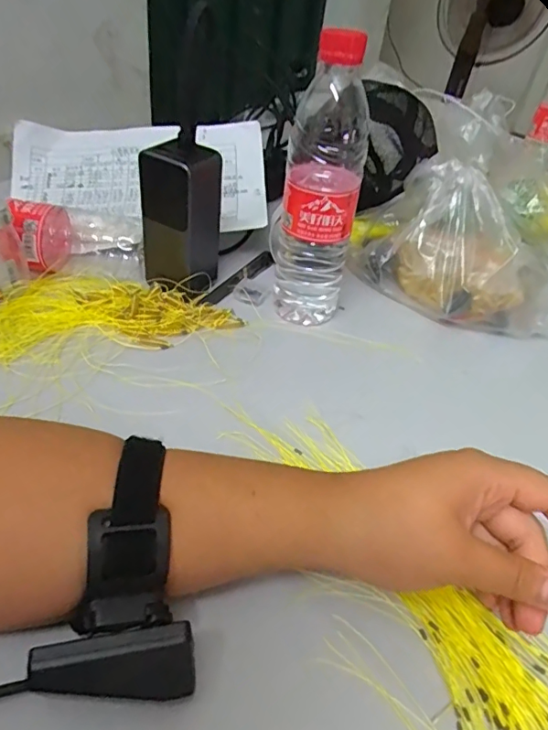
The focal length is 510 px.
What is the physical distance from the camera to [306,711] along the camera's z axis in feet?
0.809

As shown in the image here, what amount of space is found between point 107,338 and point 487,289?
0.346 metres

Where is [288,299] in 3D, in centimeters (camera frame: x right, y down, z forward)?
(1.4, -6.3, 49.0)

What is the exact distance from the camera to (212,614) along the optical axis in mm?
269

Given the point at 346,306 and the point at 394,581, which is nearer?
the point at 394,581

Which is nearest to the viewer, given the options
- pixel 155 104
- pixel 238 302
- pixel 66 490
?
pixel 66 490

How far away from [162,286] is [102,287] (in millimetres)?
53

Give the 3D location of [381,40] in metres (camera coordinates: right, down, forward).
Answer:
(0.436, -1.322, 2.070)

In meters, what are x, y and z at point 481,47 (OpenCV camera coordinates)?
(0.743, -1.138, 1.820)

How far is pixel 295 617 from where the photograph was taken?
0.895 ft

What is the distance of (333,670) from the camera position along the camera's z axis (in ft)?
0.847

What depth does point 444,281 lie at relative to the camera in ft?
1.560

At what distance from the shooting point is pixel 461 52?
1846 mm

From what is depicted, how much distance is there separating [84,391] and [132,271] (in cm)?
17.1

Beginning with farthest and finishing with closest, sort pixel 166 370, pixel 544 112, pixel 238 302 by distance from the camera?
1. pixel 544 112
2. pixel 238 302
3. pixel 166 370

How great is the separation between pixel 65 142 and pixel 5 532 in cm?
50.5

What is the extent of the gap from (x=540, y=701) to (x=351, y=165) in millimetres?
355

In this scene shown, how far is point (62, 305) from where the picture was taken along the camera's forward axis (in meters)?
0.441

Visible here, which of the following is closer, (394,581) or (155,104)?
(394,581)

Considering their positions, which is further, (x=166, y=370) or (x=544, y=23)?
(x=544, y=23)

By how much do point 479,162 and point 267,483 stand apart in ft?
1.599

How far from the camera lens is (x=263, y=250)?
21.23 inches

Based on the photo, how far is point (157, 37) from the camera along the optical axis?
4.689 feet
